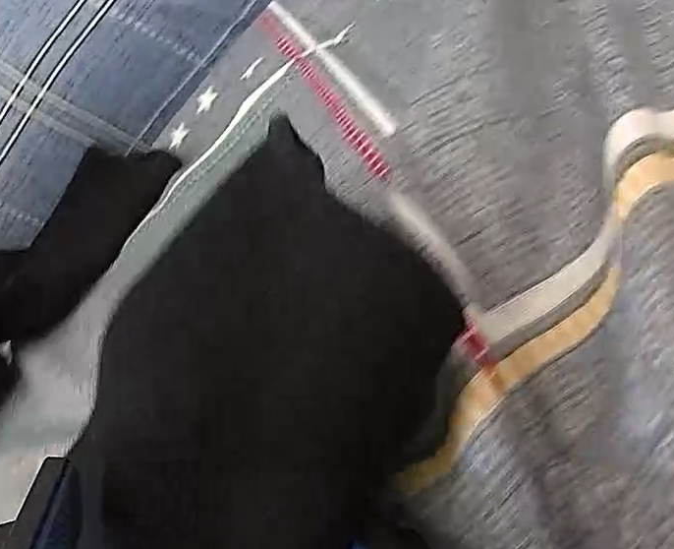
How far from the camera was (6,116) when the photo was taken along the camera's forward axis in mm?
361

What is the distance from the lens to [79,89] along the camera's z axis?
1.202 ft

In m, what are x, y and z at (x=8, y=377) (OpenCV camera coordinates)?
(-0.177, 0.056, 0.293)

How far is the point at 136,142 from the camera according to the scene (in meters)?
0.390

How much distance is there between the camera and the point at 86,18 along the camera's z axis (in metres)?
0.351

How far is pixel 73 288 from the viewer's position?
0.295 meters

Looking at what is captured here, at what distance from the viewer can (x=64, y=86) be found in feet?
1.193

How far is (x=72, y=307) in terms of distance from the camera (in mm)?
294

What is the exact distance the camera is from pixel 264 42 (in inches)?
13.42

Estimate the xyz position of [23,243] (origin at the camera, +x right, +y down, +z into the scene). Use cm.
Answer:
(-22.4, -2.5, 39.7)

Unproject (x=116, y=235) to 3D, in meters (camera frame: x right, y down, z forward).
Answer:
(-0.115, -0.021, 0.305)

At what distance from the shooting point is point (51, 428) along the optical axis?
0.792ft
